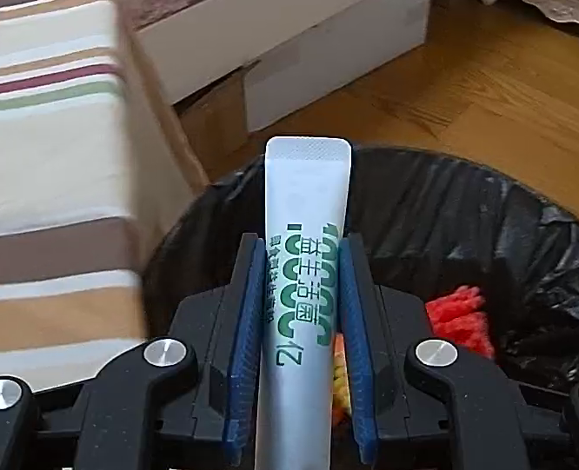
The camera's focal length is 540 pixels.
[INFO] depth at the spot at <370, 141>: 118.2 cm.
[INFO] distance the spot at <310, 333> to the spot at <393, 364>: 3.1 cm.
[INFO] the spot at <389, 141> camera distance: 118.1 cm.
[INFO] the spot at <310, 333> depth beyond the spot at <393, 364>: 2.8 cm.
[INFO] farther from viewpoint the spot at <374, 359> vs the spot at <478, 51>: The spot at <478, 51>.
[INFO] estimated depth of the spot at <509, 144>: 116.6 cm.
